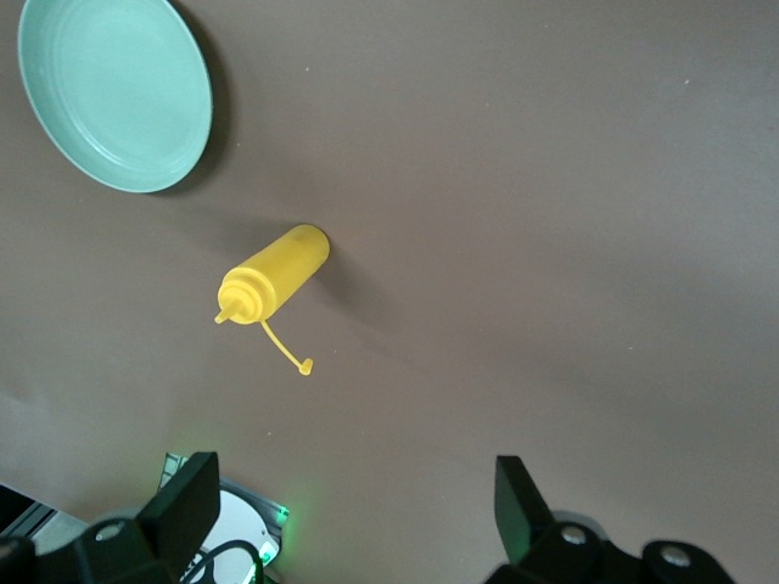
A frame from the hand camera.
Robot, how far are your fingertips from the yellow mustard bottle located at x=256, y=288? approx. 227 mm
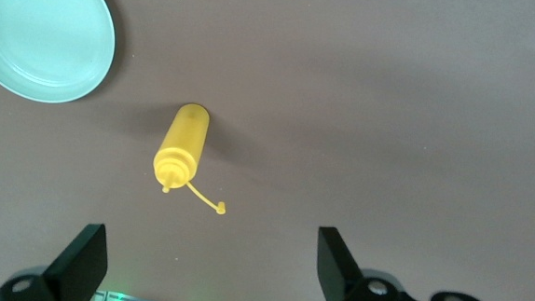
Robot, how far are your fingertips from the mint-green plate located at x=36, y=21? approx. 435 mm
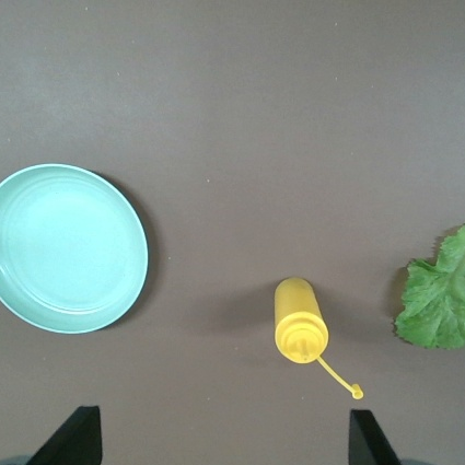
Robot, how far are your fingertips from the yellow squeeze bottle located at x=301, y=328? approx. 209 mm
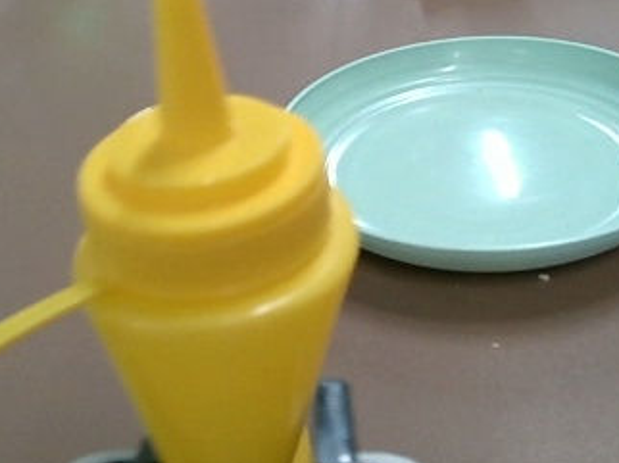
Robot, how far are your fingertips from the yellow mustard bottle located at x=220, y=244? approx. 92 mm
